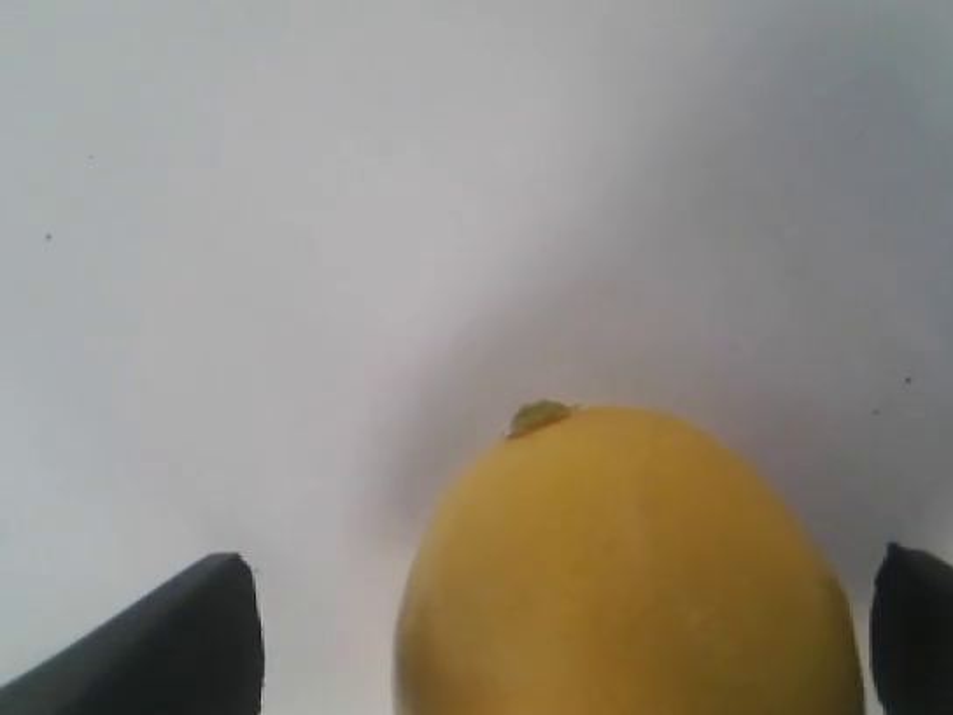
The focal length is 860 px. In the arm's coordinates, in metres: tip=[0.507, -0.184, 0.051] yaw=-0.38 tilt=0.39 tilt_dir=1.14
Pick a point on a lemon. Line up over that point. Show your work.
Lemon: at (631, 614)
Spot straight below the gripper: (569, 611)
Error right in the picture ≈ 0.006 m
Error up in the picture ≈ 0.008 m
Picture right, in the arm's axes = (cos(yaw), sin(yaw)) = (cos(-0.38), sin(-0.38)) = (0.929, -0.371)
Picture up, in the arm's axes = (-sin(yaw), cos(yaw)) = (0.371, 0.929)
Move = error right · picture right + error up · picture up = 0.006 · (0.929, -0.371) + 0.008 · (0.371, 0.929) = (0.009, 0.005) m
Goal = tip + move = (0.507, -0.184) + (0.009, 0.005) = (0.516, -0.179) m
Distance to move = √(0.009² + 0.005²) = 0.010 m
Already lined up (within 0.02 m)? 0.010 < 0.02, so yes
